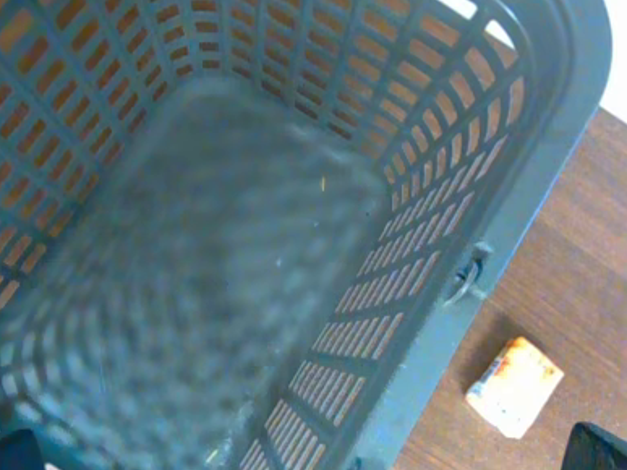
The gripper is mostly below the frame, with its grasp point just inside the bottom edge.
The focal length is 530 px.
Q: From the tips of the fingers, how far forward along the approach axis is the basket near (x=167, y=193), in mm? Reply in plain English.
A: Moving straight along its axis, the tool tip reaches the level of the basket near (x=167, y=193) after 391 mm.
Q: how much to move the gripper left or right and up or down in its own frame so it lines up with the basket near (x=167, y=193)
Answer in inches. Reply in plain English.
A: The in-plane displacement from the gripper axis to the basket near (x=167, y=193) amounts to 5 in to the left and 3 in down.
